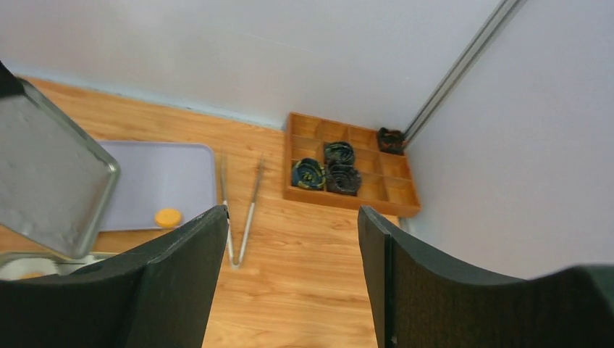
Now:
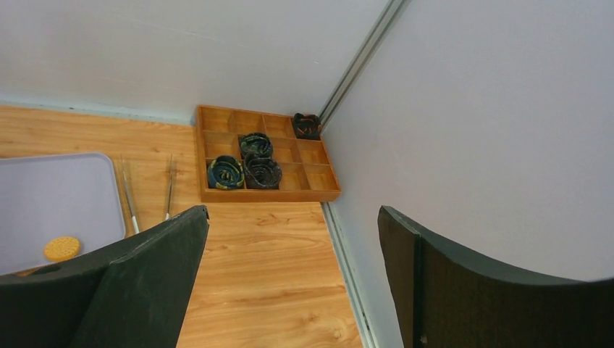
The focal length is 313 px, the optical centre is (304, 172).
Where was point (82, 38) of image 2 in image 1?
[207, 49]
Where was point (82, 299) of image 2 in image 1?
on the gripper
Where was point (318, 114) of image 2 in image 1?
[403, 130]
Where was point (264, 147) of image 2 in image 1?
[347, 155]
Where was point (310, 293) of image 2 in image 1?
hidden
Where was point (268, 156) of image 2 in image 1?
[350, 164]
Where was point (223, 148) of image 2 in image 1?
[308, 153]
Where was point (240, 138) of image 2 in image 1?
[325, 144]
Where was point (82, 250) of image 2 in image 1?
[182, 222]
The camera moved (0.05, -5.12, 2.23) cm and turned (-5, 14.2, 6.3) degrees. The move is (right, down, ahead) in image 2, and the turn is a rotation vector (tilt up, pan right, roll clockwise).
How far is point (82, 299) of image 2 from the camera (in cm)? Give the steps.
Same point in image 1: it moves with the camera, so can't triangulate
Depth ≈ 6.6 cm
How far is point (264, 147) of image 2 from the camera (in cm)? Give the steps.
Same point in image 1: (347, 155)
Lens distortion: small
Without the rotation = (347, 155) rotated by (5, -14.2, -6.3) degrees = (265, 127)
Shift in y = 127 - 147 = -20 px
Pixels from centre = 127 - 172 = -45 px
Depth = (focal length · move down - pixels from centre · move ahead) / shift = (313 · (-5.12) - (-45) · 2.23) / (-20) = (-1602.56 - (-100.35)) / (-20) = -1502.21 / (-20) = 75.1 cm
